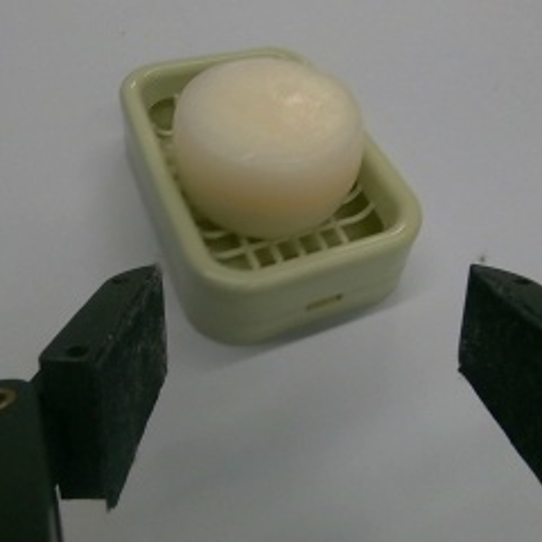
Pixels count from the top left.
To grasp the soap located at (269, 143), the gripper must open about 7 centimetres.
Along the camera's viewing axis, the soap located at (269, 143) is 16 centimetres out.
